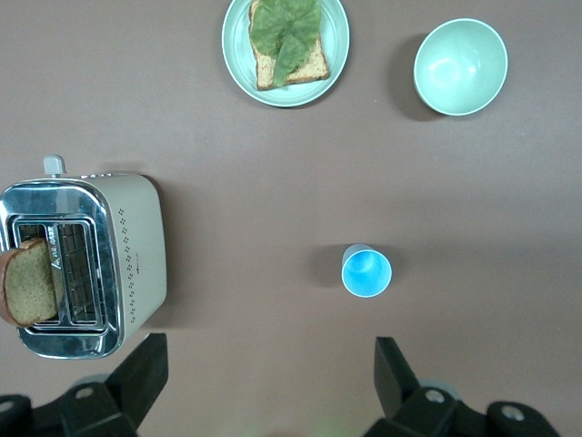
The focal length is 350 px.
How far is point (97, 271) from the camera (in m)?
0.47
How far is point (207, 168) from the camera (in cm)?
61.0
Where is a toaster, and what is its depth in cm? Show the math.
Location: (97, 220)
Endpoints: (83, 176), (83, 358)
Apparent span = 358 − 176 = 182 px
True span ≈ 25.7 cm
Distance from the camera = focal length × true span / apparent span = 350 × 25.7 / 182 = 49.4 cm
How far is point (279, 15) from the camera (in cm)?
53.7
